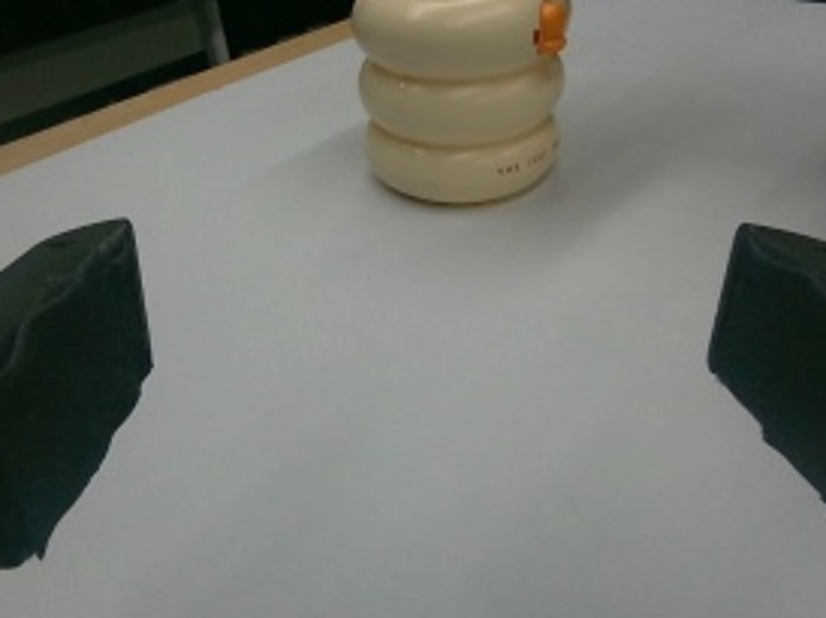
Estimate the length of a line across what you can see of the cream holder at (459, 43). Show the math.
True size ~ 9.6 cm
Opposite edges: (360, 79), (562, 79)
Apparent size = 562 - 360 = 202 px
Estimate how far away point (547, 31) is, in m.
0.283
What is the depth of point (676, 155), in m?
0.364
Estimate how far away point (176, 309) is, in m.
0.286
